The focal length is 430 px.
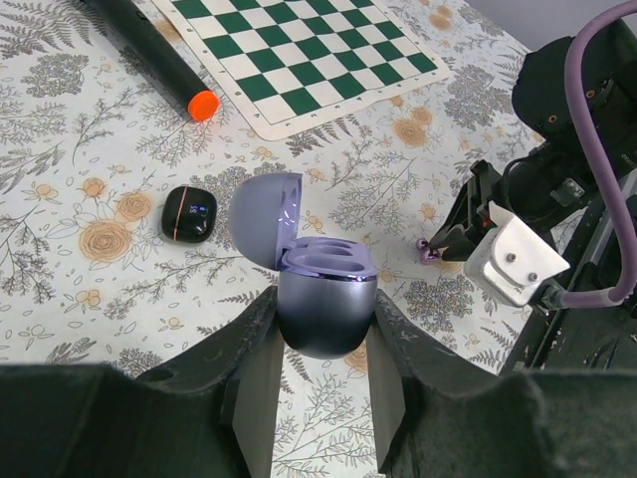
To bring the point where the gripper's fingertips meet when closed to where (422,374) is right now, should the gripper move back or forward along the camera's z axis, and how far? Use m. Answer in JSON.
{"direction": "back", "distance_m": 0.076}

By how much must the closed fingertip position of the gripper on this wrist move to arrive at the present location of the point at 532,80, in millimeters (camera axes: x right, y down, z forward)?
(130, -118, 109)

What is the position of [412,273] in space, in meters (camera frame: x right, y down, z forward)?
(0.095, 0.035, 0.430)

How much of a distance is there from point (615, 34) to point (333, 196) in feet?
0.903

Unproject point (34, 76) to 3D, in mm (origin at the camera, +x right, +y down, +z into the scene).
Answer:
(-280, -160, 428)

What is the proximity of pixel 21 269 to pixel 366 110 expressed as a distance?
398 millimetres

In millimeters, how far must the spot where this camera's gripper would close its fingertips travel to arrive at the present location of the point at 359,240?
286

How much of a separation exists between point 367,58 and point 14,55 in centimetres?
40.8

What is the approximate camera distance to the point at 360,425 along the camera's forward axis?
0.341 metres

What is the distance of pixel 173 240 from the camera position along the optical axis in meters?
0.369

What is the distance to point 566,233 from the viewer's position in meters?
0.523

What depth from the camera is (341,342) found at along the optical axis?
0.369ft

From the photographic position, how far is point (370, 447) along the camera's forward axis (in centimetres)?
33.5

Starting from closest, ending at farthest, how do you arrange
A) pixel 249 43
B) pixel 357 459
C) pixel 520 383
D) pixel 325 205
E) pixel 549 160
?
pixel 520 383, pixel 549 160, pixel 357 459, pixel 325 205, pixel 249 43

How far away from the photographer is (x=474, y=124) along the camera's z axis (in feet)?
1.900

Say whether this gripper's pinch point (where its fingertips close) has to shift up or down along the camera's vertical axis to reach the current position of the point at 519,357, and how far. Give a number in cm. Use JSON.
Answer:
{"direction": "down", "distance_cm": 9.7}

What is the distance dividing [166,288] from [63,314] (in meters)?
0.076

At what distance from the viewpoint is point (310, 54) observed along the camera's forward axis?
0.559 metres

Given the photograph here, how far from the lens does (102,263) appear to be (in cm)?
35.3

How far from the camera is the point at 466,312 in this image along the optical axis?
1.388ft

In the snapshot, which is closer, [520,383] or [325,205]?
[520,383]

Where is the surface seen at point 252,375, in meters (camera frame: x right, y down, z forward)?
(-0.014, 0.028, 0.089)

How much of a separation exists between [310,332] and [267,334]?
0.037 ft

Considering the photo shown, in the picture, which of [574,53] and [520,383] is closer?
[520,383]

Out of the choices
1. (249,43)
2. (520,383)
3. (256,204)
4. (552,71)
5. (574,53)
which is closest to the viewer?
(520,383)

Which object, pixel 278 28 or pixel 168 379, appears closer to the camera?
pixel 168 379

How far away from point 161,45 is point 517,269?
40.5 centimetres
